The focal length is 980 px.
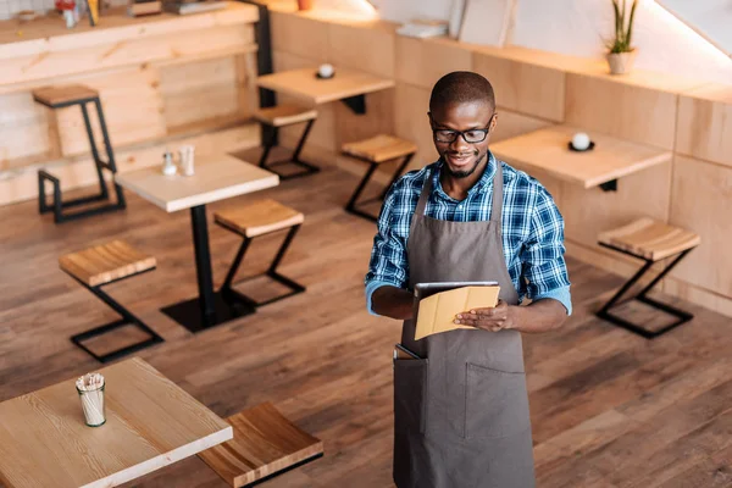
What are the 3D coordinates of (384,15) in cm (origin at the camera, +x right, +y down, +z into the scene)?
(13, -158, 675)

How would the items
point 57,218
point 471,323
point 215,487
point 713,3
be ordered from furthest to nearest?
point 57,218, point 713,3, point 215,487, point 471,323

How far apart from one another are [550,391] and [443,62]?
2519 mm

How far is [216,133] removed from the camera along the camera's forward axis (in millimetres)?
7445

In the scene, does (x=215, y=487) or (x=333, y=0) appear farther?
(x=333, y=0)

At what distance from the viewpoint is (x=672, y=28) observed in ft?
16.3

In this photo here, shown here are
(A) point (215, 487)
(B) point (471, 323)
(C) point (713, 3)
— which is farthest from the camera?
(C) point (713, 3)

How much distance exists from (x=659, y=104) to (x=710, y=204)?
55cm

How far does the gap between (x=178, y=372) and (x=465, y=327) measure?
2.55 m

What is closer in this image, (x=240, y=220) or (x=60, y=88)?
(x=240, y=220)

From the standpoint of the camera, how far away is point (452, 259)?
2283 mm

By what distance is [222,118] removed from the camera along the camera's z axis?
7633mm

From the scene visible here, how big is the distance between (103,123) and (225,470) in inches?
147

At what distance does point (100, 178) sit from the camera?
660cm

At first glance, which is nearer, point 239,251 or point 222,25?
point 239,251

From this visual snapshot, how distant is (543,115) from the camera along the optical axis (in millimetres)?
5430

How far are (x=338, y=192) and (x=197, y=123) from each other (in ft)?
4.84

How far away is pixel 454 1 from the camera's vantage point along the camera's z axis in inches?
240

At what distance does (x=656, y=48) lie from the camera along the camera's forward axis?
5.10 m

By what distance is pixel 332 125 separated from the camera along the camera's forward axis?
7164mm

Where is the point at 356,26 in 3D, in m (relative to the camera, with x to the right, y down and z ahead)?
(-0.06, -1.48, 6.67)

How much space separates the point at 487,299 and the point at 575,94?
3.31 meters

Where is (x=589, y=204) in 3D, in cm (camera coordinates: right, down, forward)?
(122, -22, 534)
